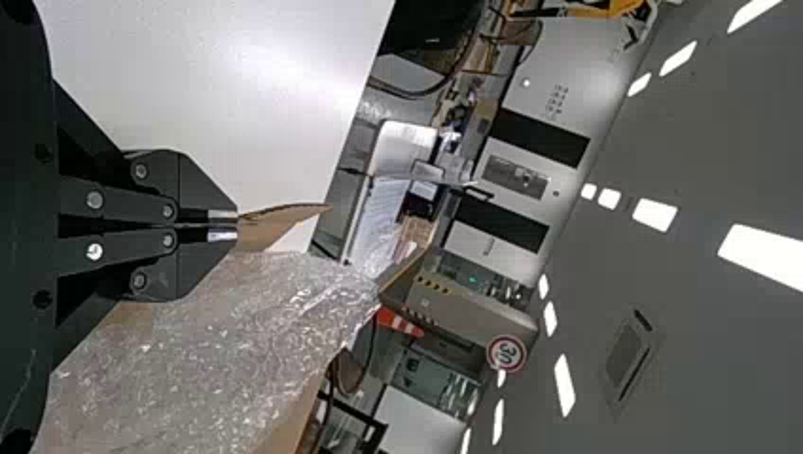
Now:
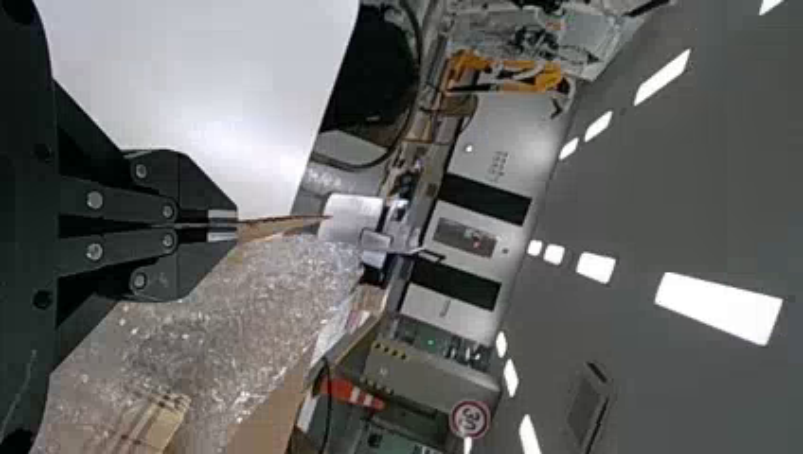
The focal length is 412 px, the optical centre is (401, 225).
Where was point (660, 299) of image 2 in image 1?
[723, 252]
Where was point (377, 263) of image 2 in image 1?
[428, 195]
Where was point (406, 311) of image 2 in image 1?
[449, 247]
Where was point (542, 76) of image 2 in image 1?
[618, 0]
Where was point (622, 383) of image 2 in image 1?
[667, 333]
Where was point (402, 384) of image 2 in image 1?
[442, 316]
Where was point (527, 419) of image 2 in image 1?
[563, 358]
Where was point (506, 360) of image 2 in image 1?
[547, 302]
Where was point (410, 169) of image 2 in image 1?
[463, 102]
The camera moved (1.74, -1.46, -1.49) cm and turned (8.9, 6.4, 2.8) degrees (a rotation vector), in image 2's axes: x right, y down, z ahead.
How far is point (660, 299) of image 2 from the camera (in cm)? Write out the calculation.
Match in image 1: (723, 252)
Lens distortion: small
With the camera's turn undone = (723, 252) rotated by (-8.9, -6.4, -2.8) degrees = (662, 299)
Parallax in x = 662 − 660 = 2 px, too small to triangulate
Estimated depth ≈ 322.4 cm
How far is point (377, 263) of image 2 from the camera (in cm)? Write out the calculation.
Match in image 1: (428, 195)
Lens distortion: small
With the camera's turn undone = (428, 195) rotated by (-8.9, -6.4, -2.8) degrees = (382, 259)
Parallax in x = 382 − 377 = 5 px, too small to triangulate
Estimated depth ≈ 146.2 cm
